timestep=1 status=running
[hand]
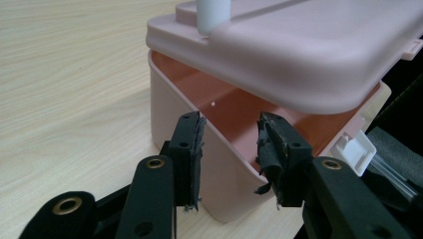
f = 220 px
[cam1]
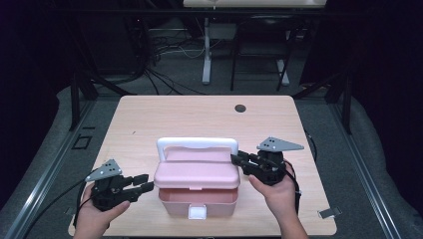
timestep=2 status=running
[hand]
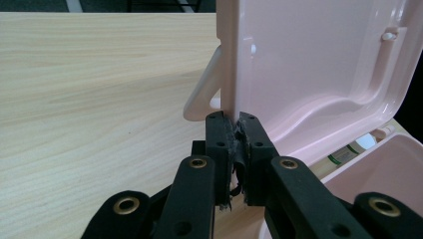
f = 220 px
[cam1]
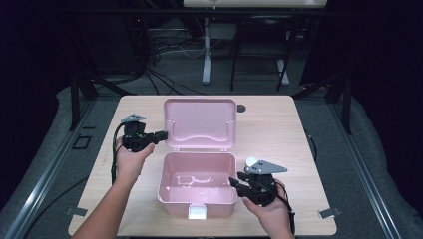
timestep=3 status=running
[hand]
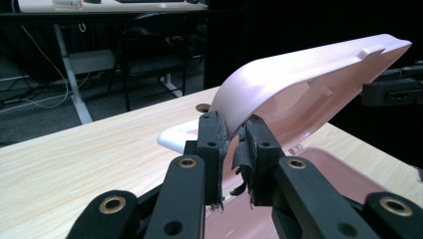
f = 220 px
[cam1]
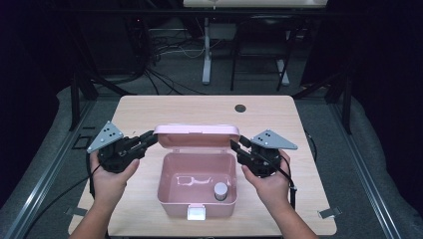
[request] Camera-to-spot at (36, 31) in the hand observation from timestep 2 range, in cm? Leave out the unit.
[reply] 30.8
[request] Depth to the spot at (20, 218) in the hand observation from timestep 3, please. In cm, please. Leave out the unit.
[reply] 31.1
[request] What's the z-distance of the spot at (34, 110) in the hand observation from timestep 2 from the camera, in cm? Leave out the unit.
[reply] 24.2
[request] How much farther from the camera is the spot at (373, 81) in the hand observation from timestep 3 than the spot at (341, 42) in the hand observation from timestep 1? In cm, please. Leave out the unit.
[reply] 14.0
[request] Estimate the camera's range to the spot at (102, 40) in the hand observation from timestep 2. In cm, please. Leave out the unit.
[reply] 33.9
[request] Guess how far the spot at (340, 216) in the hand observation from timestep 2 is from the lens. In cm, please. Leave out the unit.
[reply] 5.1
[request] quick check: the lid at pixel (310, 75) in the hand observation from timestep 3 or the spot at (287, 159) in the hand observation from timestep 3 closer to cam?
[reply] spot at (287, 159) in the hand observation from timestep 3
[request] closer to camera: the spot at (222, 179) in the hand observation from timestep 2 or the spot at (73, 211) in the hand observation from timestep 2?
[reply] spot at (222, 179) in the hand observation from timestep 2
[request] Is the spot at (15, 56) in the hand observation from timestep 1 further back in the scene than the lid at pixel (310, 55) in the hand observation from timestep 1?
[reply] yes
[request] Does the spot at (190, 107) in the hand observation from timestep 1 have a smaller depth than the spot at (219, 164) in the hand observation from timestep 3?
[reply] no
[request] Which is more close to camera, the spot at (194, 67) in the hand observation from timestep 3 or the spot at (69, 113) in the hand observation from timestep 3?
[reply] spot at (69, 113) in the hand observation from timestep 3
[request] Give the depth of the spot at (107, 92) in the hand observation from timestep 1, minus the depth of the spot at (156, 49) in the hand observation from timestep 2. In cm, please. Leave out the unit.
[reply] -6.3
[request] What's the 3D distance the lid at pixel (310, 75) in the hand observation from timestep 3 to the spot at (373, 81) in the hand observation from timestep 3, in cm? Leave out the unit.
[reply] 18.3
